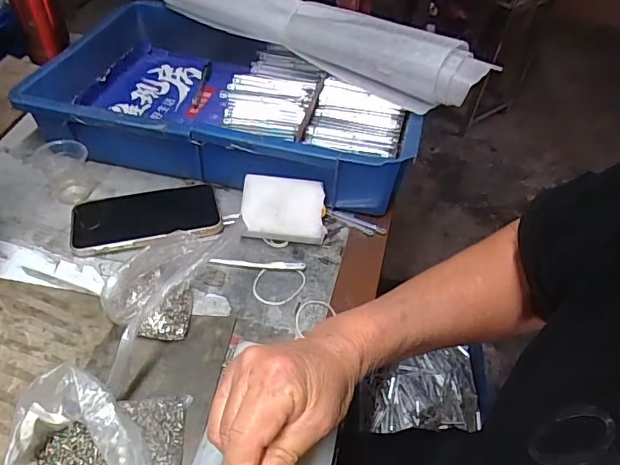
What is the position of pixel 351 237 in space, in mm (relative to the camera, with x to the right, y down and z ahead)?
(41, 7, 501)

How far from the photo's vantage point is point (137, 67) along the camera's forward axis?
2.260ft

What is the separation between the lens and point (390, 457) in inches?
16.44

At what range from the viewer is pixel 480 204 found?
4.938 feet

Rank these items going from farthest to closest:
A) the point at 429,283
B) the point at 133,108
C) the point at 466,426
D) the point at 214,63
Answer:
the point at 466,426, the point at 214,63, the point at 133,108, the point at 429,283

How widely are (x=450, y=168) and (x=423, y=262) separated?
0.38m

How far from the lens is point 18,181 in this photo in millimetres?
529

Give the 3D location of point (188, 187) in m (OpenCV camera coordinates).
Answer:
(-0.132, -0.047, 0.531)

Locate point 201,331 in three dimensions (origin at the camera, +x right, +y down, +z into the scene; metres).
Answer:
(-0.093, 0.085, 0.407)

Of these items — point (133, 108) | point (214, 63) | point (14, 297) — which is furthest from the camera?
point (214, 63)

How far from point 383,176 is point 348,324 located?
0.680 ft

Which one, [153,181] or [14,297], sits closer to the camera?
[14,297]

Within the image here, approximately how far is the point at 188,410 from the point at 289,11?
0.45 metres

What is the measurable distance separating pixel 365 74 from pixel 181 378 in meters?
0.36

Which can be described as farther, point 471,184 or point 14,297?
point 471,184

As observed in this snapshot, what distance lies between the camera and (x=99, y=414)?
0.30 metres

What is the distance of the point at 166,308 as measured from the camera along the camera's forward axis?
1.322 ft

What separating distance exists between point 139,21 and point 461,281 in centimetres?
57.3

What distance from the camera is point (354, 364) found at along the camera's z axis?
28.5cm

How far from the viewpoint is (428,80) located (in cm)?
50.0

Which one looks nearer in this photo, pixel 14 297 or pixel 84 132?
pixel 14 297

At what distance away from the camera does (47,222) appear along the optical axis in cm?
48.9

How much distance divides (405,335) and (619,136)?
5.854 feet
